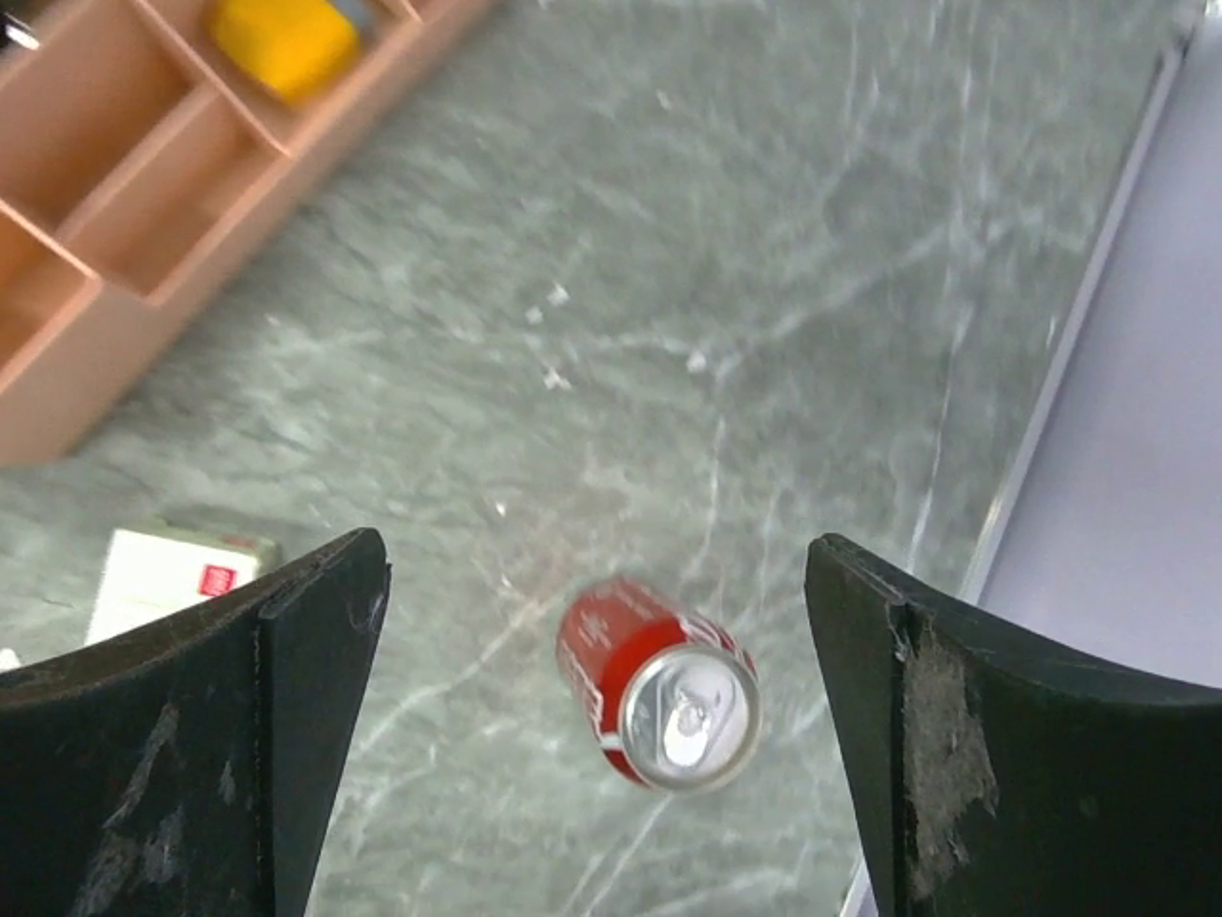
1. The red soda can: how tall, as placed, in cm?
The red soda can stands 11.5 cm high.
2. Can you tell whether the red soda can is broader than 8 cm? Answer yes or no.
No.
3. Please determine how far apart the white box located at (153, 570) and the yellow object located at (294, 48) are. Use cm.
The distance separating the white box located at (153, 570) and the yellow object located at (294, 48) is roughly 21.4 cm.
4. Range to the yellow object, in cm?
The depth of the yellow object is 29.4 cm.
